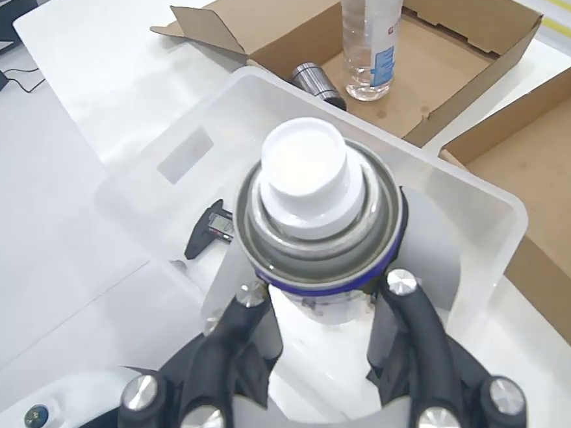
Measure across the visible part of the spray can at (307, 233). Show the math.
Actual size ≈ 4.5 cm
Endpoints: (273, 286), (364, 146)
Size in the image = √((364 - 273)² + (286 - 146)²) = 167 px
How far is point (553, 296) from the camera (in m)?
0.256
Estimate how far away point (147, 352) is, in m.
1.026
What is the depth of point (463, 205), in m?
0.253
